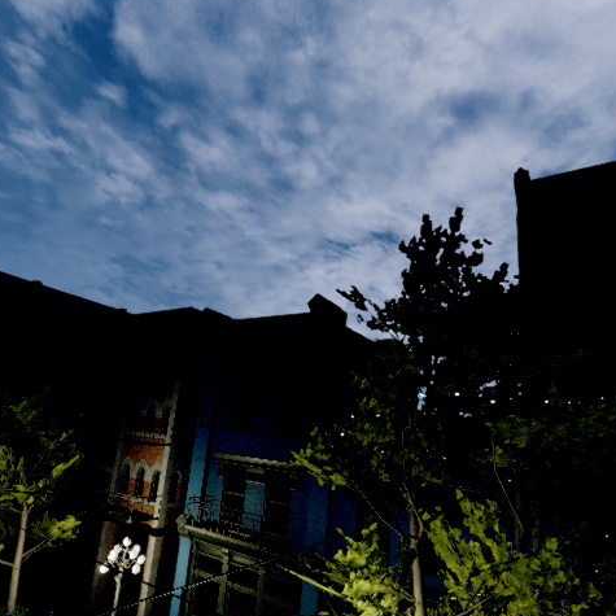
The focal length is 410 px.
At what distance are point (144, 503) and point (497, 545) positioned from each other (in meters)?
14.1

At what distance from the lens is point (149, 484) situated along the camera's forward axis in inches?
623

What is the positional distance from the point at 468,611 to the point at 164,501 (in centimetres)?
1249

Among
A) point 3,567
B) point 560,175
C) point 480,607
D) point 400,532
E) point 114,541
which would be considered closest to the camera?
point 480,607

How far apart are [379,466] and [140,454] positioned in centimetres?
1218

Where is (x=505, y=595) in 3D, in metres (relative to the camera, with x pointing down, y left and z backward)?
(3.95, -2.69, -5.47)

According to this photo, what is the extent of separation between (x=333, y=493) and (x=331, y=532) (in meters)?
1.03

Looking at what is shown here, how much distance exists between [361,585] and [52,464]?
12.9 m

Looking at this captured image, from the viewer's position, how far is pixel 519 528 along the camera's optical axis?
6.73 meters

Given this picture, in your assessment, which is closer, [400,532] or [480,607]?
[480,607]

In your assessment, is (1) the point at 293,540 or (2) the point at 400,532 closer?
(2) the point at 400,532

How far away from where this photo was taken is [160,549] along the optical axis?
1476cm

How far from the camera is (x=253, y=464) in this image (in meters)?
13.1

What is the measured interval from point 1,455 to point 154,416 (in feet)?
19.7

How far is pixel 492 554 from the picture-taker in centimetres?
542

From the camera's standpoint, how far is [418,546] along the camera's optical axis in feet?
22.3

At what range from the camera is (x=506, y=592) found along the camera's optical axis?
5.42 meters

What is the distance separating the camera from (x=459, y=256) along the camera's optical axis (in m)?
7.09

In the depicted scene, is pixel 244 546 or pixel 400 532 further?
pixel 244 546

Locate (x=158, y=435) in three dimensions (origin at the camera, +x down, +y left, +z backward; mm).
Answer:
(5126, 5986, -16231)

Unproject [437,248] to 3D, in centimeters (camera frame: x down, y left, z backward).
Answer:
(-100, -222, -726)

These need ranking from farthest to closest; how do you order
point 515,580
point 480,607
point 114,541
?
point 114,541, point 480,607, point 515,580

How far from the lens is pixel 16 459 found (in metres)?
12.6
